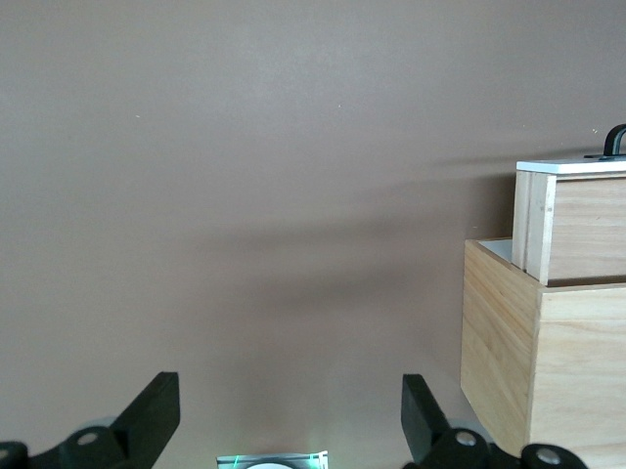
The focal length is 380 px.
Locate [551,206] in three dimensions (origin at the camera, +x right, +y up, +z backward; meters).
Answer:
(0.231, 0.032, -0.370)

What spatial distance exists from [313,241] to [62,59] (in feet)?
1.350

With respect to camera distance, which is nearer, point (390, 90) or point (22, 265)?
point (390, 90)

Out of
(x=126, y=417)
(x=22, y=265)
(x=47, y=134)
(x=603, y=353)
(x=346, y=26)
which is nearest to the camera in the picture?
(x=126, y=417)

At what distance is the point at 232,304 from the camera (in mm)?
581

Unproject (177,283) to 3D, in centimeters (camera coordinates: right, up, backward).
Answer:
(-20.9, -6.8, -57.2)

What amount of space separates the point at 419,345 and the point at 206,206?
39.0cm

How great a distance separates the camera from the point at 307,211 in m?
0.545

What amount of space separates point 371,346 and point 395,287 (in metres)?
0.105

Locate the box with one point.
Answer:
(549, 362)

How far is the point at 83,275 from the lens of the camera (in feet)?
1.864

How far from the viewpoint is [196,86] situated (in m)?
0.501

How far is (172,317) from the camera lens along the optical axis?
0.586 metres

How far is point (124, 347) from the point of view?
59.9 cm

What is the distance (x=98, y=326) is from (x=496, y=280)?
1.911ft

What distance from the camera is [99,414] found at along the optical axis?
2.073ft

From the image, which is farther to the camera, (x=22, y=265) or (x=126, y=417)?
(x=22, y=265)

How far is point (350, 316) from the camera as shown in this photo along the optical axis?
0.587 meters
